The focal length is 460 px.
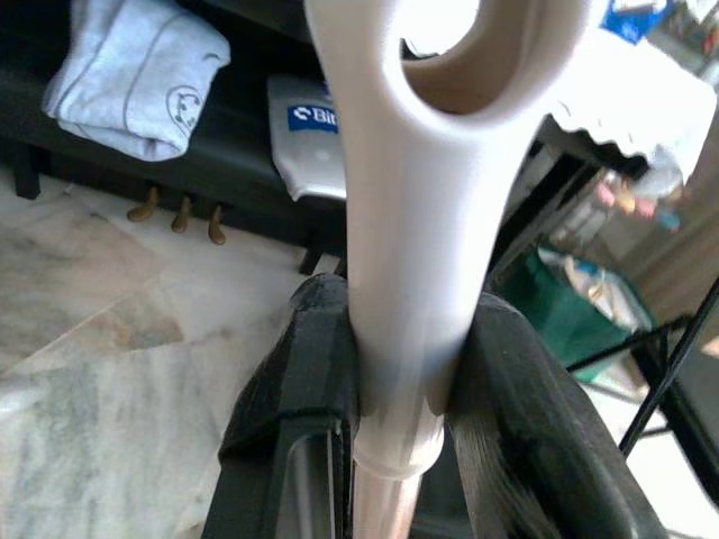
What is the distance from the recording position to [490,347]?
6.8cm

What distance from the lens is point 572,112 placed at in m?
0.59

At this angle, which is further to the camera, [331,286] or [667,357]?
[667,357]

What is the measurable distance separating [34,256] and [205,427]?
452 millimetres

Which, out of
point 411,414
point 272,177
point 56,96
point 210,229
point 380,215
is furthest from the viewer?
point 210,229

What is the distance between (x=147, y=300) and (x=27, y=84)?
0.46 meters

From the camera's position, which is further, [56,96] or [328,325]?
[56,96]

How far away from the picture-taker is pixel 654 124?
0.61 m

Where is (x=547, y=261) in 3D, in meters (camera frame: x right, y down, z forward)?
(0.463, -0.018, 1.148)

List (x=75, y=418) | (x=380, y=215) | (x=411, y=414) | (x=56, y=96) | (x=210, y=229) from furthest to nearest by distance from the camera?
(x=210, y=229), (x=75, y=418), (x=56, y=96), (x=411, y=414), (x=380, y=215)

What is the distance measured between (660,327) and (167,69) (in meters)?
0.86

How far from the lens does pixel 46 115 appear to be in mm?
514

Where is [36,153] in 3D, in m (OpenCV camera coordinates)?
(-0.632, -0.222, 0.876)

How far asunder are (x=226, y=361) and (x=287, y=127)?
475 mm

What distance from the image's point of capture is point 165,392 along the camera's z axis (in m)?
0.78

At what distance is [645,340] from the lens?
0.81 metres

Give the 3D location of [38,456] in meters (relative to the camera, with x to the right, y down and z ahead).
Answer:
(-0.471, 0.273, 0.659)

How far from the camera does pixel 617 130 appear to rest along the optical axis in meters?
0.61

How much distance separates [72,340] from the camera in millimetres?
778

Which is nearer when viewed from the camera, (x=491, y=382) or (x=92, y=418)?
(x=491, y=382)

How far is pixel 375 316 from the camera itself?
2.82 inches

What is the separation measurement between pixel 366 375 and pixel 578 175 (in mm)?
836

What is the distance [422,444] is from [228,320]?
870 mm
